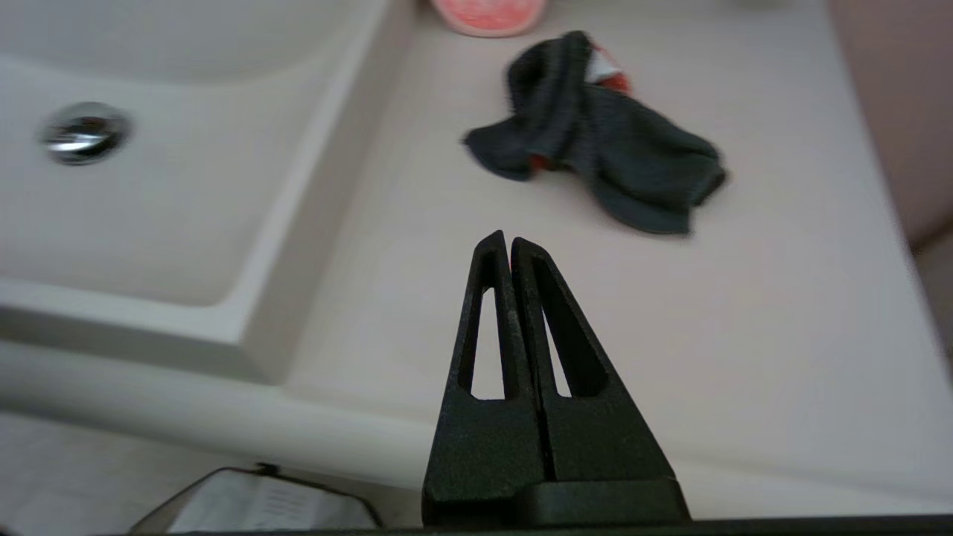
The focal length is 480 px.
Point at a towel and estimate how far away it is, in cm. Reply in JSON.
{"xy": [595, 141], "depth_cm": 32.9}
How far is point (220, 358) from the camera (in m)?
0.252
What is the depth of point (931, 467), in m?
0.245
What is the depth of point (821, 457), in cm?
24.9
